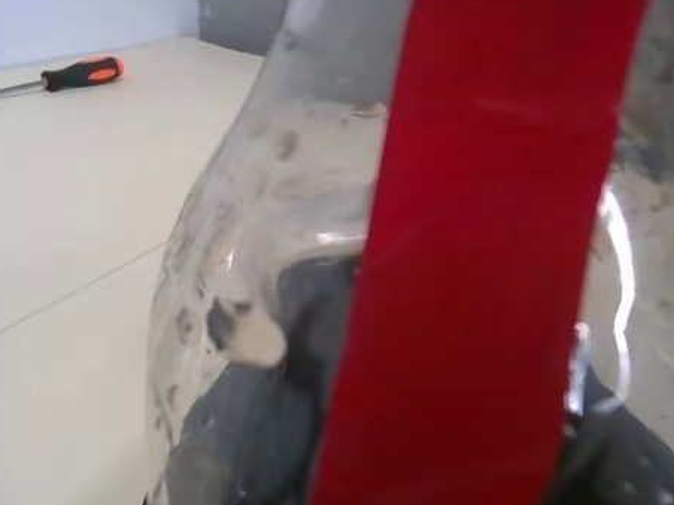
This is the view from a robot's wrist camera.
For this image, determine the depth of the bottle located at <458, 356>. Report lengths in cm. -> roughly 6.5 centimetres
For this image, determine the depth of the point at <530, 203>. Report lengths in cm. -> roughly 6.7 centimetres
For this image, determine the depth of the point at <470, 253>. Report lengths in cm. -> roughly 6.6 centimetres
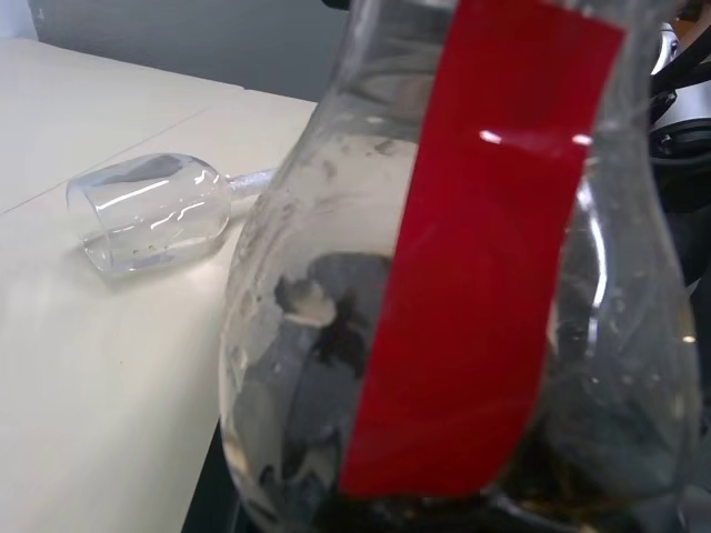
For this image, determine the depth of the point at <418, 360>. Report lengths in cm. -> roughly 6.2 centimetres
For this image, determine the depth of the point at <136, 394>. Report lengths in cm. -> roughly 20.5 centimetres
For this image, determine the depth of the bottle located at <468, 279>. Report lengths in cm. -> roughly 6.4 centimetres
